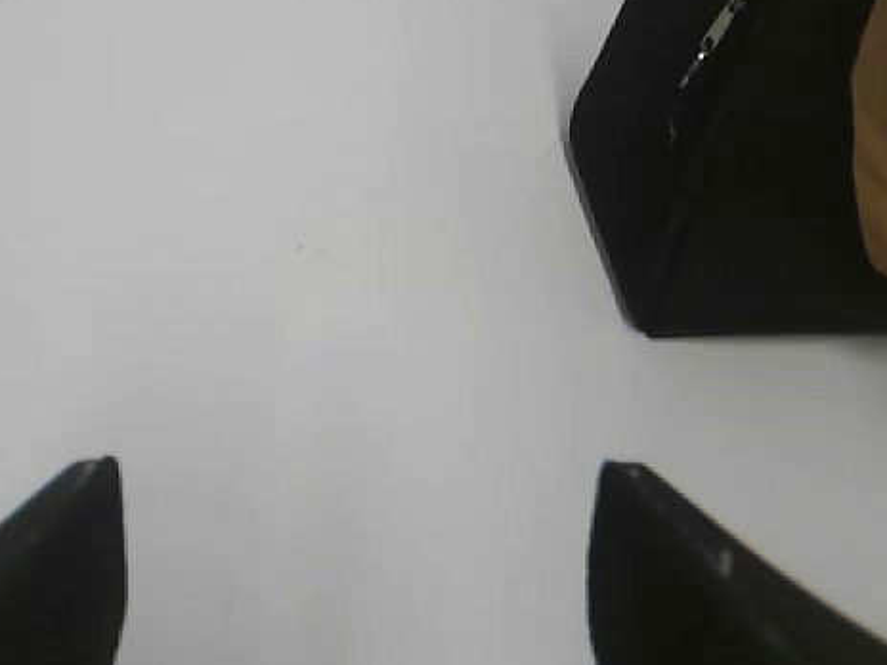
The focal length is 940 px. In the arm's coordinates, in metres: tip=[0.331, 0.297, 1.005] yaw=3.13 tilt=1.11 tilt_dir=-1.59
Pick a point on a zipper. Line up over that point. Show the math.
Zipper: pixel (719, 35)
Where the gripper would land: below the image
Gap right in the image: about 0.146 m
Gap up in the image: about 0.261 m
Image right, in the arm's axes = (cos(yaw), sin(yaw)) = (cos(3.13), sin(3.13)) = (-1.000, 0.012)
Image up, in the arm's axes = (-sin(yaw), cos(yaw)) = (-0.012, -1.000)
Move = gap right * image right + gap up * image up = 0.146 * (-1.000, 0.012) + 0.261 * (-0.012, -1.000) = (-0.149, -0.259) m
Goal = tip + move = (0.331, 0.297) + (-0.149, -0.259) = (0.182, 0.038) m
Distance to move = sqrt((-0.149)^2 + (-0.259)^2) = 0.299 m
Lined up to begin with (within 0.02 m)? 0.299 >= 0.02, so no
